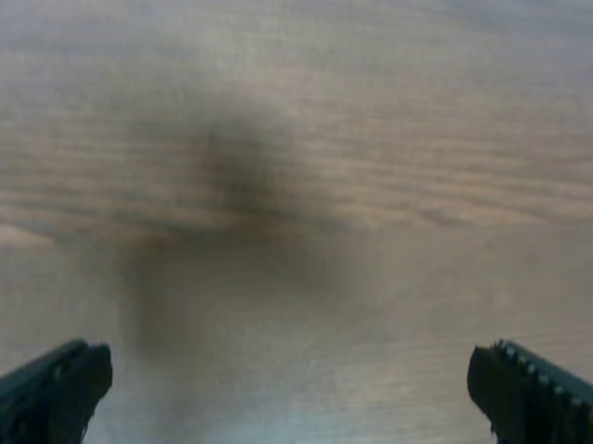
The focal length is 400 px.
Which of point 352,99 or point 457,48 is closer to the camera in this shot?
point 352,99

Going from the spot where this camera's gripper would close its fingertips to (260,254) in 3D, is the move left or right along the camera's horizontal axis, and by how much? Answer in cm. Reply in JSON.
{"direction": "left", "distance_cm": 2.2}

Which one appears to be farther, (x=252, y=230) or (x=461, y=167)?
(x=461, y=167)

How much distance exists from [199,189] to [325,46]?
164mm

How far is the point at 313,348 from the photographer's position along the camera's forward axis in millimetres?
243

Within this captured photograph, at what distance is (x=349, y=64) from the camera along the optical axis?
0.33m

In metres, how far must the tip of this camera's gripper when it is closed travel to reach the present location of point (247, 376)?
0.15

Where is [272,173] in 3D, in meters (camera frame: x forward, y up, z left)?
(0.279, 0.034, 0.017)

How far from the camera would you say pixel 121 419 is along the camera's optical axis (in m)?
0.21

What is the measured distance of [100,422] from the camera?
0.21 metres

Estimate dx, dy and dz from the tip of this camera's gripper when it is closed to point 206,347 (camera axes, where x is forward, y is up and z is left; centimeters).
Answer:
(13.7, -3.9, 5.0)

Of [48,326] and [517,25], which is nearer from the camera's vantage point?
[48,326]

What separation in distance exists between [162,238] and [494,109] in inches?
11.29

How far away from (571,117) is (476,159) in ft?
0.38

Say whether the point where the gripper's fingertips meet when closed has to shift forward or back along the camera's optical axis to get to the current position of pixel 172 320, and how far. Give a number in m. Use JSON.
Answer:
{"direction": "forward", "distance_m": 0.138}

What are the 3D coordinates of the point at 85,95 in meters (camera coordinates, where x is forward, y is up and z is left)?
(0.274, 0.087, 0.145)

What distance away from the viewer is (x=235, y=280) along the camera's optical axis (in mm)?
249

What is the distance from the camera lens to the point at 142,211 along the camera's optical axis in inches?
9.96

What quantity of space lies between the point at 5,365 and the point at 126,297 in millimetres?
68

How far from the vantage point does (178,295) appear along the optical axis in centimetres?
23.9

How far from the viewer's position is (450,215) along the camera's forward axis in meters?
0.29

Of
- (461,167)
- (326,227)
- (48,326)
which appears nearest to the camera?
(48,326)

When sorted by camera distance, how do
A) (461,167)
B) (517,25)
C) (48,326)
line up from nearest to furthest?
(48,326)
(461,167)
(517,25)

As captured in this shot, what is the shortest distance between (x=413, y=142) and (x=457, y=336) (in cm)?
14.6

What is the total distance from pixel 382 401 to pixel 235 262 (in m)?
0.12

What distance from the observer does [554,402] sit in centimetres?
7.2

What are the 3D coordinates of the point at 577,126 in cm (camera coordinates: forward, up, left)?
(35.0, 8.4, -24.6)
